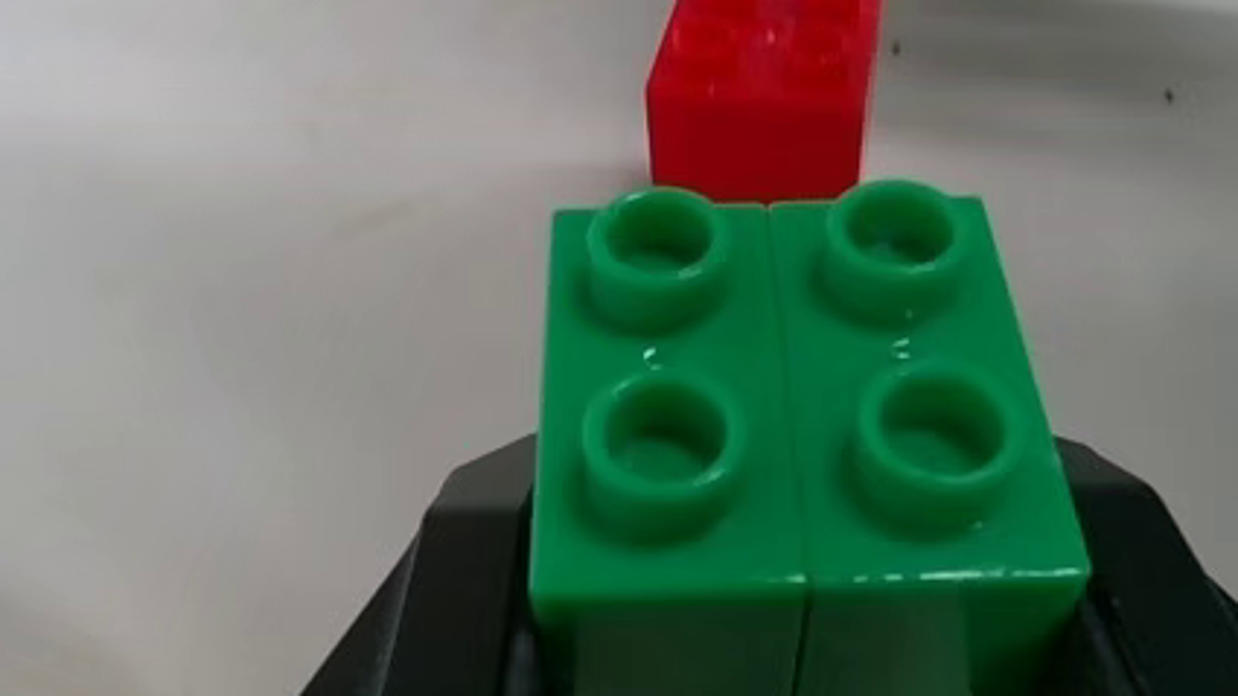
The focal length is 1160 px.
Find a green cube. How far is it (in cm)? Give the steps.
Location: (665, 578)
Edges: (536, 463), (789, 456)
Size in pixels = √((789 - 536)² + (463 - 456)²) = 253 px
Real size ≈ 1.6 cm
Distance = focal length · real size / size in pixels = 1160 · 1.6 / 253 = 7.3 cm
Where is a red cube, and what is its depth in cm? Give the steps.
Location: (761, 68)
Edges: (652, 69), (866, 93)
Size in pixels = √((866 - 652)² + (93 - 69)²) = 215 px
Real size ≈ 3.0 cm
Distance = focal length · real size / size in pixels = 1160 · 3.0 / 215 = 16.2 cm
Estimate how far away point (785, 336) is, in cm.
7.9
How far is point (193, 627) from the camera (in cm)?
14.6
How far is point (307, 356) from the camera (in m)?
0.175
